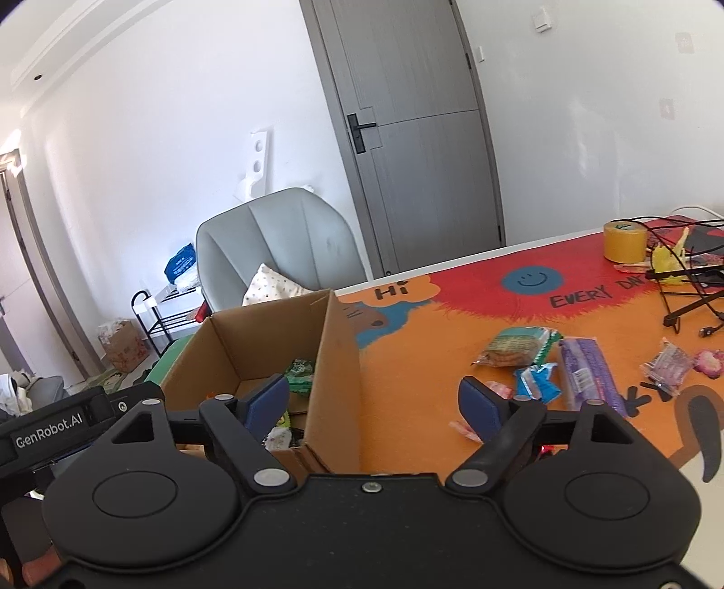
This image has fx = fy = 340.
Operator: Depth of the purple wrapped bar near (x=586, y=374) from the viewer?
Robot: 237 millimeters
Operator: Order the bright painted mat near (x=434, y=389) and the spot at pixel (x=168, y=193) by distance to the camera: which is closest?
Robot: the bright painted mat near (x=434, y=389)
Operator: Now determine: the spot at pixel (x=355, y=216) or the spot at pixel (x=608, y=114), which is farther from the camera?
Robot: the spot at pixel (x=355, y=216)
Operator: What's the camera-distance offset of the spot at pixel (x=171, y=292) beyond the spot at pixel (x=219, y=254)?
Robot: 1054 millimeters
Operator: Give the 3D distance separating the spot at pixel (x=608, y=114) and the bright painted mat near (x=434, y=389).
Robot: 993 millimeters
